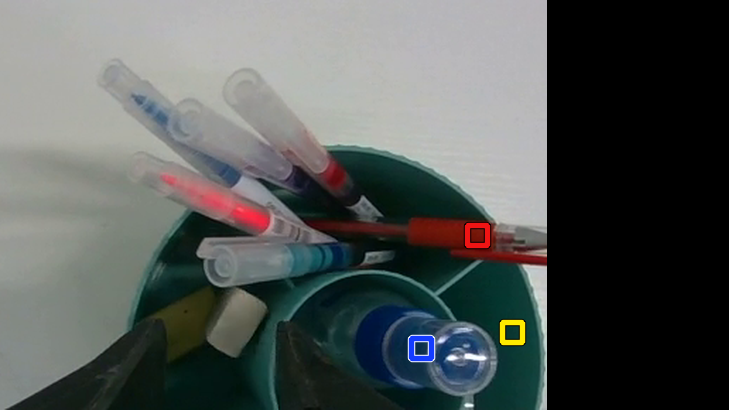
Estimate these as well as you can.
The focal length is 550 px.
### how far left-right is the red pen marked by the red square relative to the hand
Right by 0.088 m

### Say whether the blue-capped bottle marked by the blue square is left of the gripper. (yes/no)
No

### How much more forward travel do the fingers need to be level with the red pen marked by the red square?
0.048 m

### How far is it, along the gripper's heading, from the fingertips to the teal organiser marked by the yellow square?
0.030 m

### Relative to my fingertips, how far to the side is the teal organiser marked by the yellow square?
Right by 0.108 m

